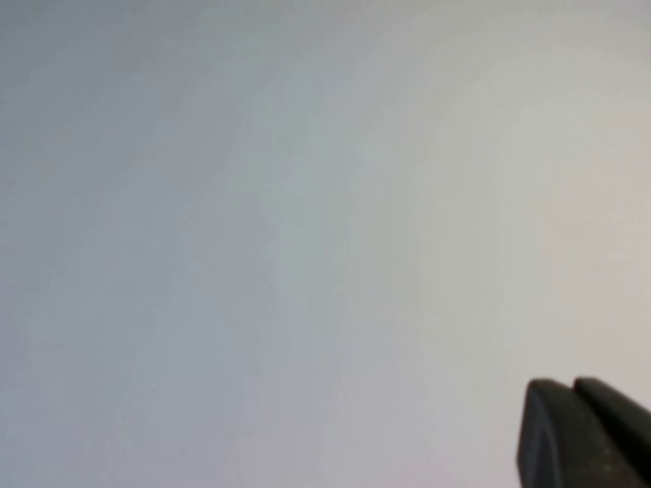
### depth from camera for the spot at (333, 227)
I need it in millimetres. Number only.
424

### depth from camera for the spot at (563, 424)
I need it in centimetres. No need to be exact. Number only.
10

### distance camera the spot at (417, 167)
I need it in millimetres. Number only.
437

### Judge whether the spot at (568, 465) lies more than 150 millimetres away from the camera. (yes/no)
no

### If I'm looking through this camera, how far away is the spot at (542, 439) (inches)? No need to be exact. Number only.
4

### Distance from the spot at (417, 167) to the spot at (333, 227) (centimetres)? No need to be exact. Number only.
8

